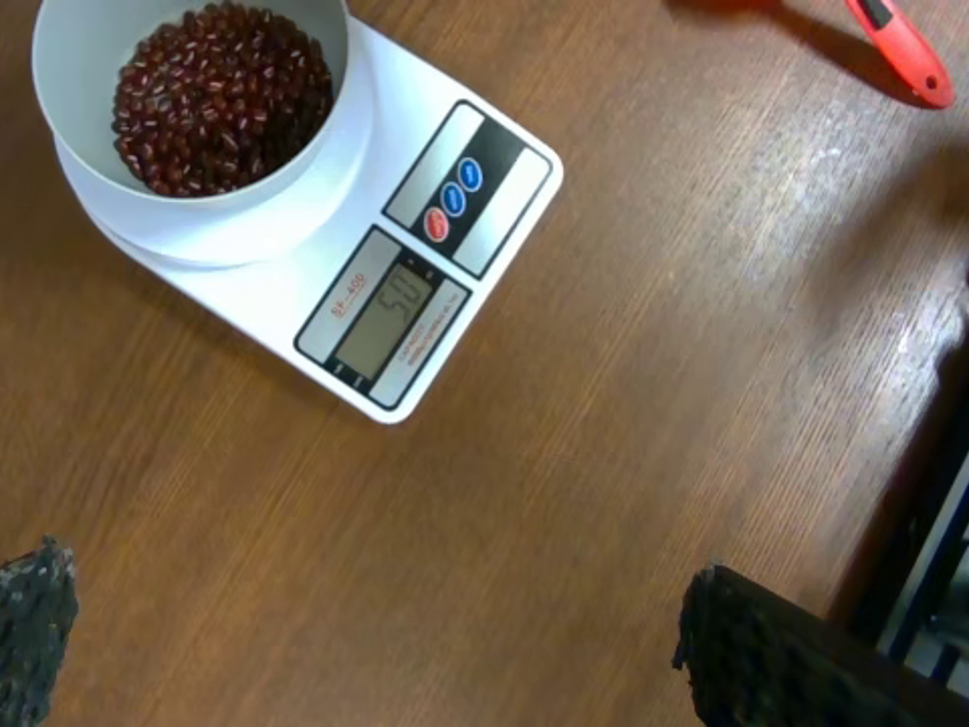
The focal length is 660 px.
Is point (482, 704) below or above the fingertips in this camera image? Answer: Point (482, 704) appears below the fingertips in the camera image.
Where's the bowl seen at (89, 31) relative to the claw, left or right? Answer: Pretty sure it's left.
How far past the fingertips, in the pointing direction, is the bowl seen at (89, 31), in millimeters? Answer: The bowl seen at (89, 31) is 233 mm ahead.
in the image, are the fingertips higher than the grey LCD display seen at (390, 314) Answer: No.
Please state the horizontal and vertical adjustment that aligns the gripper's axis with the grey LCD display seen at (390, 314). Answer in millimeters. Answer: It's 1 mm right and 39 mm down in the gripper's frame.
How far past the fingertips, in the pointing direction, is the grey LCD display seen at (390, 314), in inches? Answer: Approx. 8.2 in.
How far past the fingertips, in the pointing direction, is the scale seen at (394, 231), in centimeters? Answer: 22.8 cm from the fingertips.
